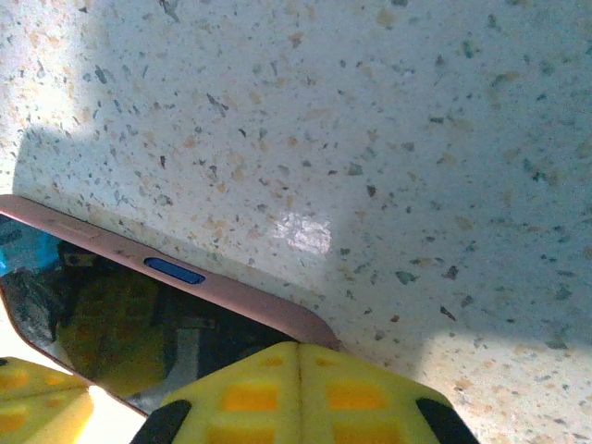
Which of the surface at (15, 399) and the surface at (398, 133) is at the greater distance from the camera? The surface at (15, 399)
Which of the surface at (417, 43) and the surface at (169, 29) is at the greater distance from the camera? The surface at (169, 29)
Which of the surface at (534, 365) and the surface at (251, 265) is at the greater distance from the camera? The surface at (251, 265)
